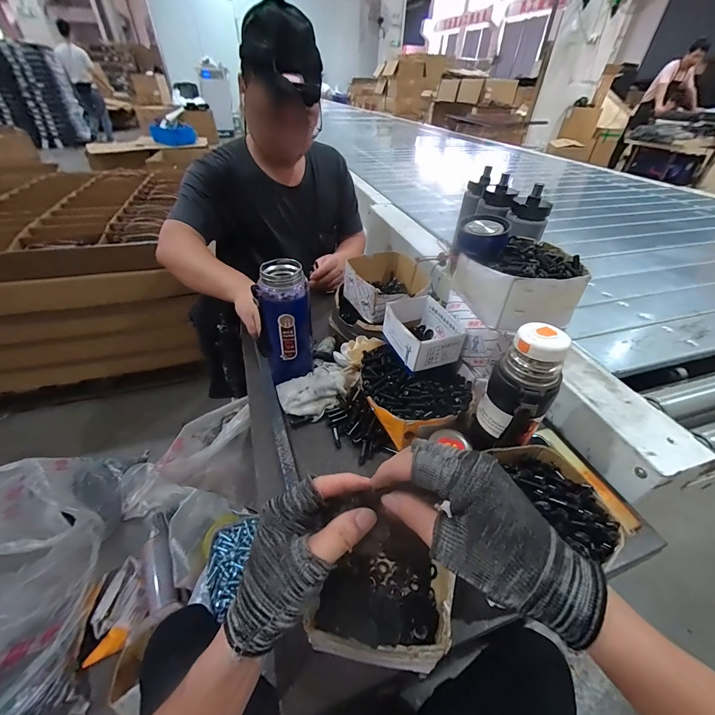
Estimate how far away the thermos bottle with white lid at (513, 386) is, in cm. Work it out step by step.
Edge pixels: (546, 323), (492, 448)
True size ≈ 17.0 cm
Size in the image = √((546 - 492)² + (448 - 323)²) = 136 px
Focal length ≈ 320 px
Distance = focal length · true size / size in the image = 320 · 17.0 / 136 = 40.0 cm
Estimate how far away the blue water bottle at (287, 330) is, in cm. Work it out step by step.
Edge pixels: (277, 258), (289, 380)
True size ≈ 20.2 cm
Size in the image = √((289 - 277)² + (380 - 258)²) = 123 px
Distance = focal length · true size / size in the image = 320 · 20.2 / 123 = 52.6 cm
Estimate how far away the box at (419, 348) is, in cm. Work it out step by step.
Edge pixels: (382, 332), (465, 332)
True size ≈ 13.6 cm
Size in the image = 465 - 382 = 83 px
Distance = focal length · true size / size in the image = 320 · 13.6 / 83 = 52.4 cm
